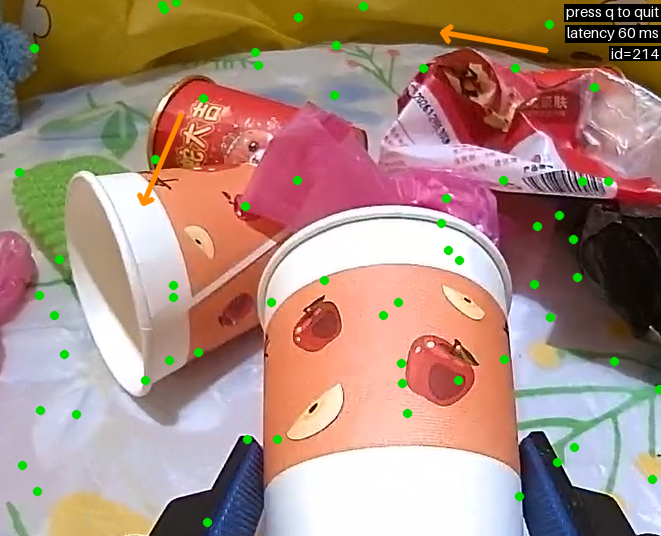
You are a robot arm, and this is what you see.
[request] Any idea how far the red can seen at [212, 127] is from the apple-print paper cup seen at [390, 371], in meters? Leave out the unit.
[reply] 0.151
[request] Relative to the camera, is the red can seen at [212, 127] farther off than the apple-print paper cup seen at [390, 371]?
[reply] yes
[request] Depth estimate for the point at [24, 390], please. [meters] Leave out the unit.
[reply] 0.170
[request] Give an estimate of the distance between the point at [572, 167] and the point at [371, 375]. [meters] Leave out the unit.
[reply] 0.143
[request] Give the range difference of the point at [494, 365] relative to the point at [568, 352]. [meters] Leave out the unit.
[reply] -0.076
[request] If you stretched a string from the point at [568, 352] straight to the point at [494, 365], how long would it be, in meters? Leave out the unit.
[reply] 0.093
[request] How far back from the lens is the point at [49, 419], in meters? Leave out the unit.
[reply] 0.160
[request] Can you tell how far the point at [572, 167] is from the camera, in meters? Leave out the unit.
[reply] 0.197
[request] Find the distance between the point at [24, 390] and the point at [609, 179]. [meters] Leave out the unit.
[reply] 0.217
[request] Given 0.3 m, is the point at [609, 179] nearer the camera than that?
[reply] yes
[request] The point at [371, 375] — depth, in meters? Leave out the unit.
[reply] 0.102
